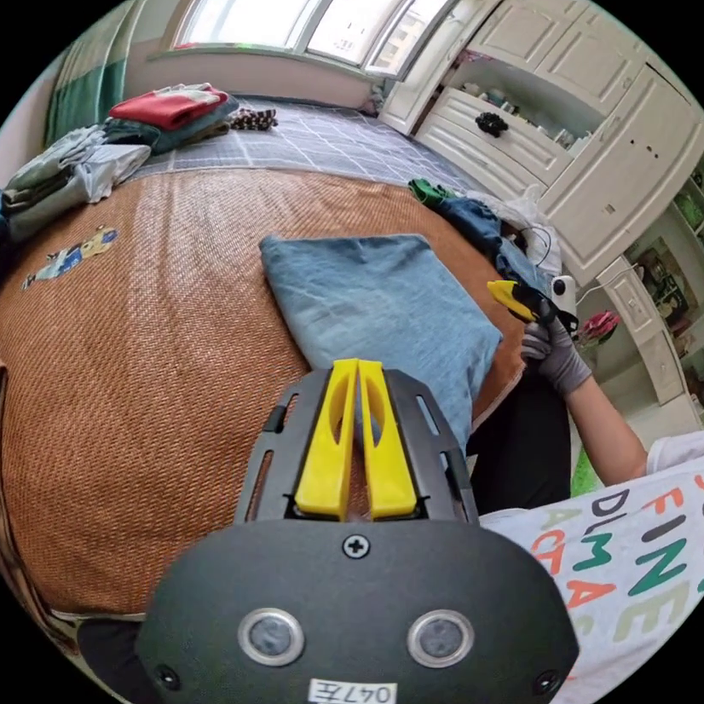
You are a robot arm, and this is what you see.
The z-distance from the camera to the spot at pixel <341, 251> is 482 millimetres.
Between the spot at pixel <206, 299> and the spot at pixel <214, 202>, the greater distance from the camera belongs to the spot at pixel <214, 202>.
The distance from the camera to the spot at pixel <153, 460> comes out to 224 millimetres.
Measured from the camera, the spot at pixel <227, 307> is 383 millimetres away.
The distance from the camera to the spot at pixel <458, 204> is 1073 millimetres.
